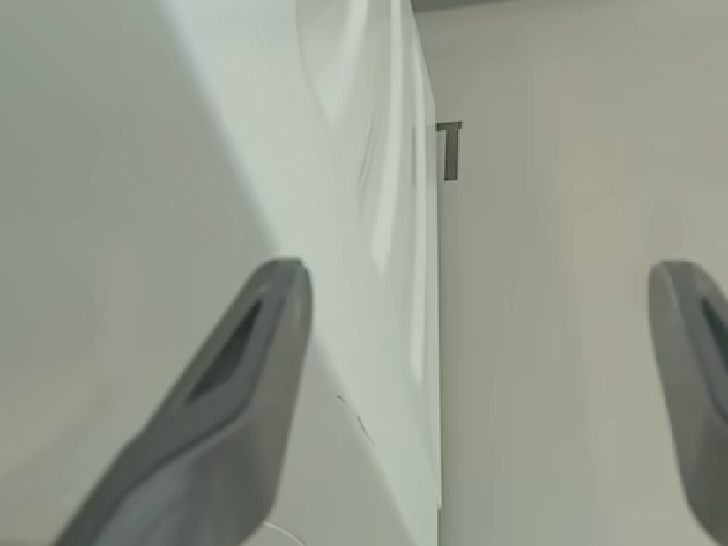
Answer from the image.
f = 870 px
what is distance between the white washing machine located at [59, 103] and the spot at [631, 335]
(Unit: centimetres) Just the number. 40.3
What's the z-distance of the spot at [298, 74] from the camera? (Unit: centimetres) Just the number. 30.0
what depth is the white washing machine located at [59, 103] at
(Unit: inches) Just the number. 9.0
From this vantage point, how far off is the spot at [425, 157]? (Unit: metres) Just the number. 0.594
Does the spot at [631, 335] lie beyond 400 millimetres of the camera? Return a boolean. true
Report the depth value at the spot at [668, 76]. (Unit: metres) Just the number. 0.701
